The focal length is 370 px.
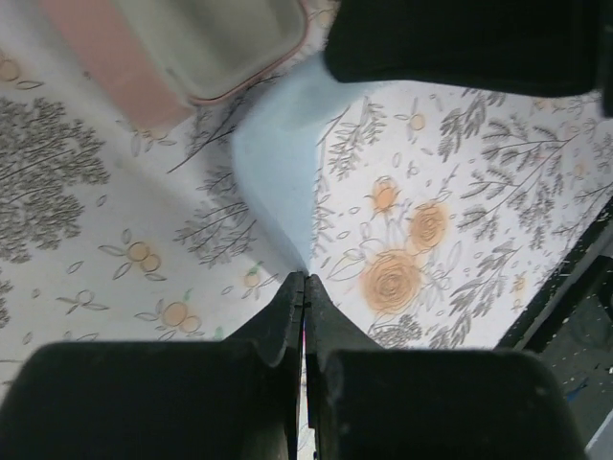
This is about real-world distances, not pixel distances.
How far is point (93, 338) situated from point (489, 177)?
25.0 cm

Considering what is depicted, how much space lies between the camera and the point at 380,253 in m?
0.23

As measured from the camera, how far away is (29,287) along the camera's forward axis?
165 mm

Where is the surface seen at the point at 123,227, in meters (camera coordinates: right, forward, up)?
(-0.087, 0.174, 0.003)

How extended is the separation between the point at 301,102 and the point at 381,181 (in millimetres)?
93

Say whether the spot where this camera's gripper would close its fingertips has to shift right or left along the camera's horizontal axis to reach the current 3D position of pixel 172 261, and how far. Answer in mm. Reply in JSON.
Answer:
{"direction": "left", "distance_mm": 65}

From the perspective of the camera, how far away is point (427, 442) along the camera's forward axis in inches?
1.15

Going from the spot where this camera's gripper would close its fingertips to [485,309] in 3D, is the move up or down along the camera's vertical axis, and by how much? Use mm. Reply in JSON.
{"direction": "down", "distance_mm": 35}

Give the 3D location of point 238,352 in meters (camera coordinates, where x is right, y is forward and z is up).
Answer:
(-0.007, 0.036, -0.012)

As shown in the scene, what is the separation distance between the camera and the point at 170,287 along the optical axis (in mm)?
186

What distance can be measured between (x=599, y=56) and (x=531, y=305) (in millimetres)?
256

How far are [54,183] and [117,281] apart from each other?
0.05 meters

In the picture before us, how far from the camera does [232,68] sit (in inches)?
7.06

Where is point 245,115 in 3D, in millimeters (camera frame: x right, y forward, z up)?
(-31, 186, 59)

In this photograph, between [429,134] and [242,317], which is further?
[429,134]

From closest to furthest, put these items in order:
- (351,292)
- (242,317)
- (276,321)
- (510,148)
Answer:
(276,321), (242,317), (351,292), (510,148)

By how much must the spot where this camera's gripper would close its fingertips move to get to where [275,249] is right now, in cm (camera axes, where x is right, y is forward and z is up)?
(-1.6, 5.3, 1.1)

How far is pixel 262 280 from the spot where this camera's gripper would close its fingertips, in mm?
59

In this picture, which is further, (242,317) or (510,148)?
(510,148)

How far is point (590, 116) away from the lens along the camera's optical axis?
27.1 centimetres

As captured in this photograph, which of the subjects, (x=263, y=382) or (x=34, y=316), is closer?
(x=263, y=382)

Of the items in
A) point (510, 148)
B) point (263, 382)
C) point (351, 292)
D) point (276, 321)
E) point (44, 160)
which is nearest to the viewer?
point (263, 382)

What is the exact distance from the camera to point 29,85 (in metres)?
0.15

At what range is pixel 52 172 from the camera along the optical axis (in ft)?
0.53

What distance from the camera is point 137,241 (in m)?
0.18

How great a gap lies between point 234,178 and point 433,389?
0.17m

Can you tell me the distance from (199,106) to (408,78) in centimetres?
10.7
